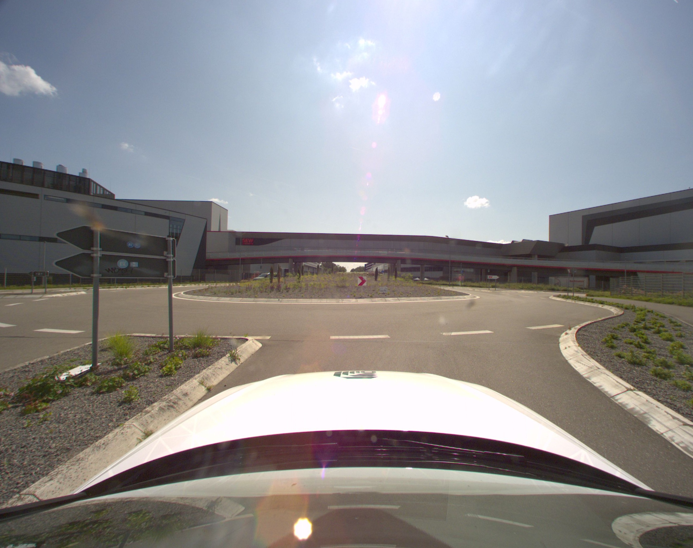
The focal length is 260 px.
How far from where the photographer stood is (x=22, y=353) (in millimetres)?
4859

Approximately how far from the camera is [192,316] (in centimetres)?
908

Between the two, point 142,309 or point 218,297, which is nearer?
point 142,309

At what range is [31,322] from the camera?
26.6 ft

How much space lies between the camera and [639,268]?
4344cm

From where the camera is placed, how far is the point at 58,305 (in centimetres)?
1292

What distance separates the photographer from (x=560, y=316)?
32.7ft

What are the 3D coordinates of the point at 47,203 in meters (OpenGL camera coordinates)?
(-44.69, 9.96, -38.13)

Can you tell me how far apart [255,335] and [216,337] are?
1.16m

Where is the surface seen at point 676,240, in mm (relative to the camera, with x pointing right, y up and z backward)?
(90064, 8797, -71784)

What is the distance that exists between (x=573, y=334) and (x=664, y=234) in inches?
4267

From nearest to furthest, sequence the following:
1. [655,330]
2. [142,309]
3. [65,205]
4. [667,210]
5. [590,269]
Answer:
[655,330]
[142,309]
[65,205]
[590,269]
[667,210]

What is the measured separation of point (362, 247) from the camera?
7084cm

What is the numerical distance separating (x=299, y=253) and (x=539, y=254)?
70.3 metres

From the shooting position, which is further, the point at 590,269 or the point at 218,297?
the point at 590,269

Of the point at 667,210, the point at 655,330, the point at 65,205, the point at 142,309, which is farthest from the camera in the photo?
the point at 667,210

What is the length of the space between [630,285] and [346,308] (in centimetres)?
2880

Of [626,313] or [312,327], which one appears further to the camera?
[626,313]

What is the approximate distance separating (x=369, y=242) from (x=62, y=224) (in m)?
58.0

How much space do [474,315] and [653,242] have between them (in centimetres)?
10715

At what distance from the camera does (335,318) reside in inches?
344

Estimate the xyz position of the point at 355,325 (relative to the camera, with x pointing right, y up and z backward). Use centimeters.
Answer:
(12, -154, -765)

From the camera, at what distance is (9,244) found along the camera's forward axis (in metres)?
35.8
